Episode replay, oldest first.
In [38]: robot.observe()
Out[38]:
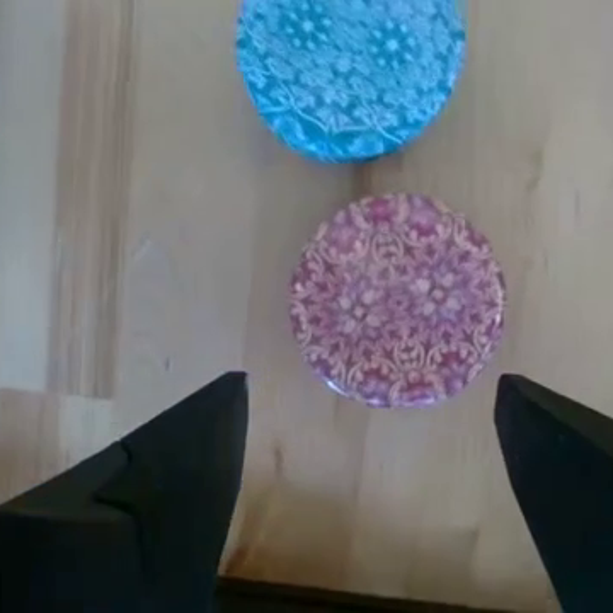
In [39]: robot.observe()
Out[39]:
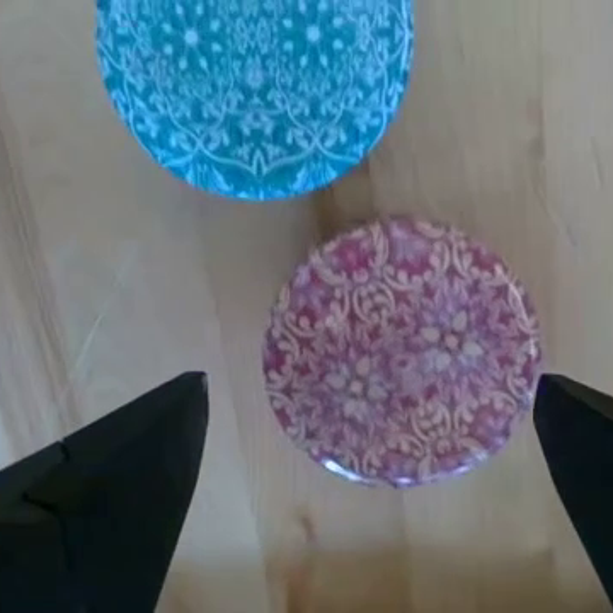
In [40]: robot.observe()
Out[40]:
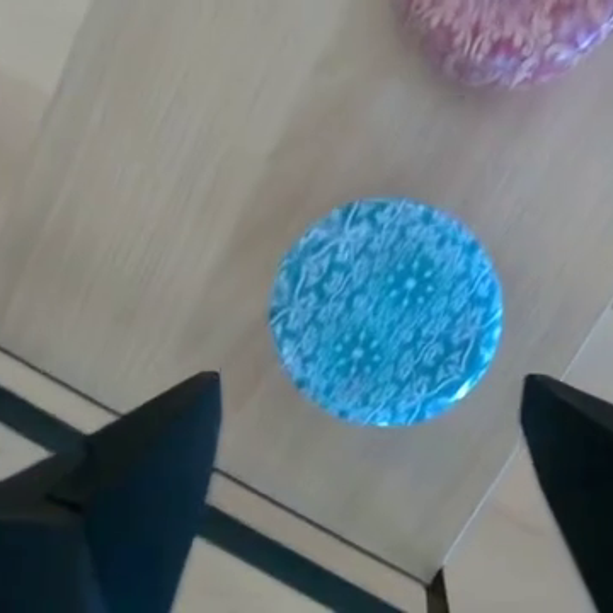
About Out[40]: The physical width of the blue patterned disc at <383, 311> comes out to 2.4 inches.
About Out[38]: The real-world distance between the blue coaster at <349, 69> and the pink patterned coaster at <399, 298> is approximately 2.4 inches.
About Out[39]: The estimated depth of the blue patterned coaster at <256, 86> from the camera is 4.1 inches.
